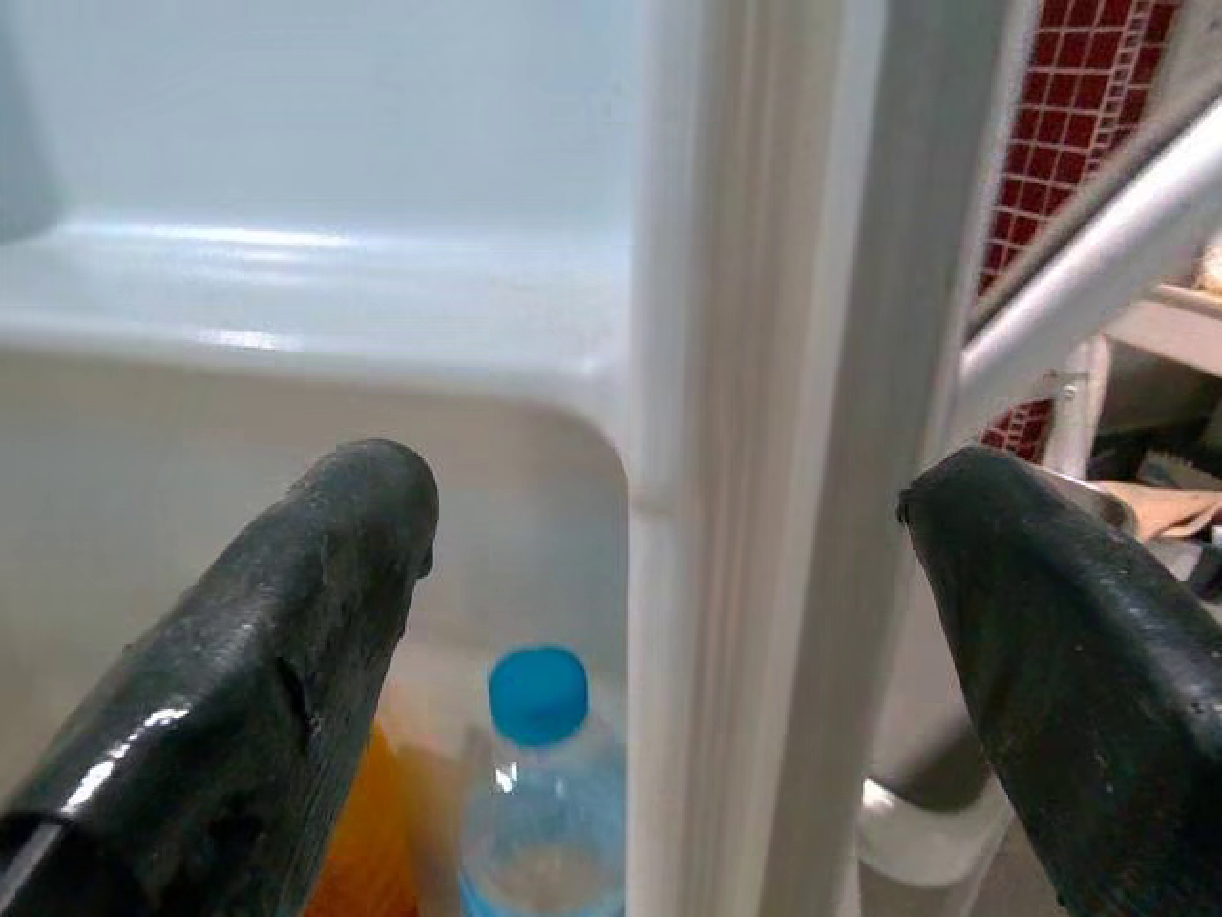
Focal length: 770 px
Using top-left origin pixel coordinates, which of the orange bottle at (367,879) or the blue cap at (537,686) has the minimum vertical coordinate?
the blue cap

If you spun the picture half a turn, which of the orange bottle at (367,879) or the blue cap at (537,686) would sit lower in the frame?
the blue cap

